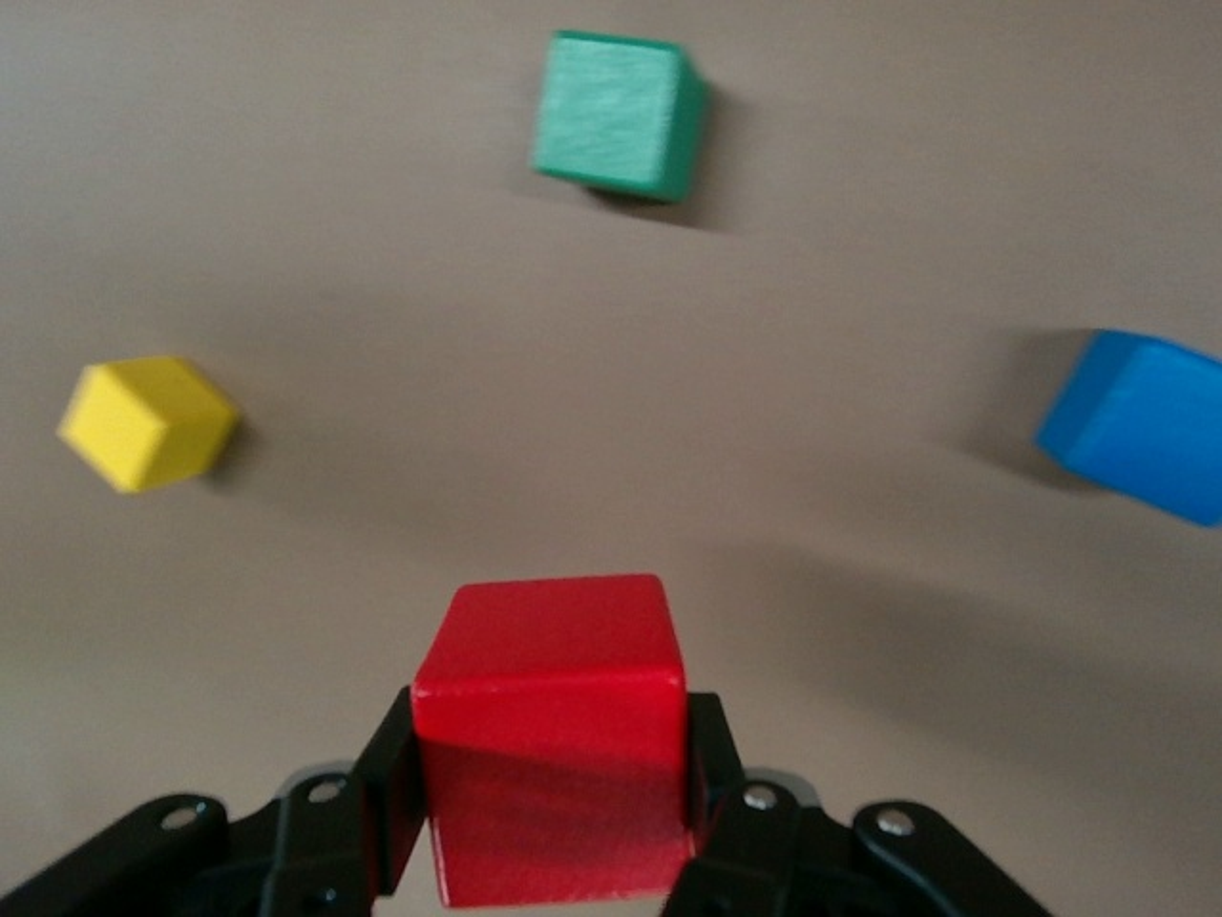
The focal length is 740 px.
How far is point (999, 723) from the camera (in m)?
0.328
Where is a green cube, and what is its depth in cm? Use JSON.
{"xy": [621, 109], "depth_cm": 26.5}
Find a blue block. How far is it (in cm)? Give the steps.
Position in the image: (1135, 421)
Edge pixels: (1123, 491), (1181, 348)
Size in pixels = √((1181 − 1123)² + (491 − 348)²) = 154 px
Actual size ≈ 4.9 cm
Distance from the camera = focal length × actual size / size in pixels = 740 × 4.9 / 154 = 23.5 cm
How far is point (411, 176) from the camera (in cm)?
34.7
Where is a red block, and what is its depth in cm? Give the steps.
Position in the image: (548, 692)
Edge pixels: (423, 749), (684, 732)
Size in pixels = √((684 − 423)² + (749 − 732)²) = 262 px
Actual size ≈ 4.9 cm
Distance from the camera = focal length × actual size / size in pixels = 740 × 4.9 / 262 = 13.8 cm
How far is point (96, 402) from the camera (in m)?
0.369
